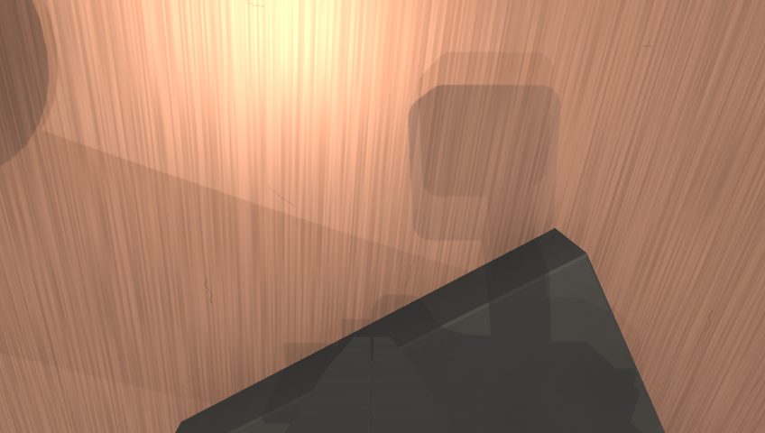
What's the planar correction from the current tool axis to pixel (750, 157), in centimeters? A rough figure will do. 13cm to the right, 5cm up
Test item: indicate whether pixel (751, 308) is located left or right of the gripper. Right
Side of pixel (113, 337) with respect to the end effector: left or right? Left
